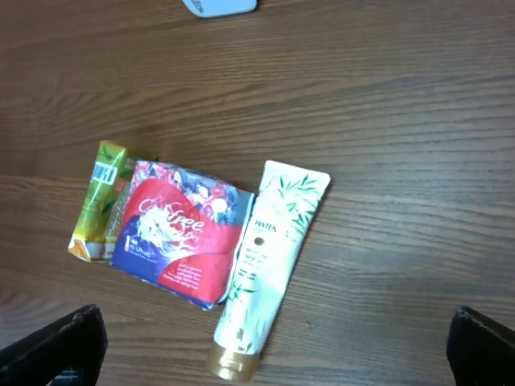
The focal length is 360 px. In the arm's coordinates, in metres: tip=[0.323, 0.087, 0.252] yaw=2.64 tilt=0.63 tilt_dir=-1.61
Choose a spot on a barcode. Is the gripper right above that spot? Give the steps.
Barcode: at (104, 171)
Going straight down, the gripper lands at: (360, 264)
Offset right in the image ~ -0.262 m
Offset up in the image ~ 0.096 m
Image right, in the arm's axes = (cos(yaw), sin(yaw)) = (cos(2.64), sin(2.64)) = (-0.877, 0.481)
Image up, in the arm's axes = (-sin(yaw), cos(yaw)) = (-0.481, -0.877)
Move = offset right * image right + offset up * image up = -0.262 * (-0.877, 0.481) + 0.096 * (-0.481, -0.877) = (0.184, -0.210) m
New position = tip + move = (0.323, 0.087) + (0.184, -0.210) = (0.507, -0.123) m
Length of the move = sqrt(0.184**2 + (-0.210)**2) = 0.279 m
Lined up (within 0.02 m)? 0.279 >= 0.02, so no
